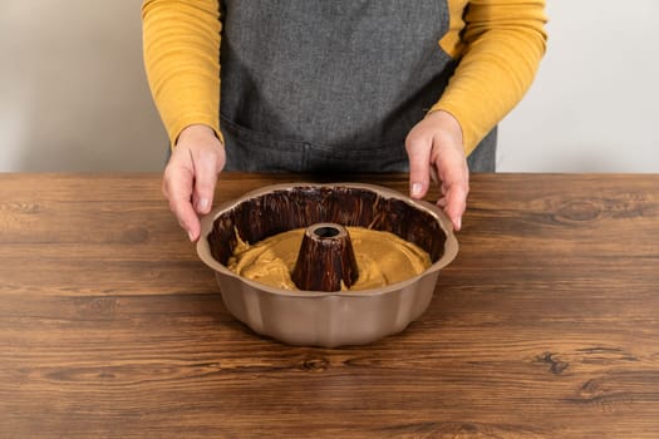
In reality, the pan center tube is 2.7 inches wide.
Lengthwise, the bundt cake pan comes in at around 9.8 inches.
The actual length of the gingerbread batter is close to 8.2 inches.
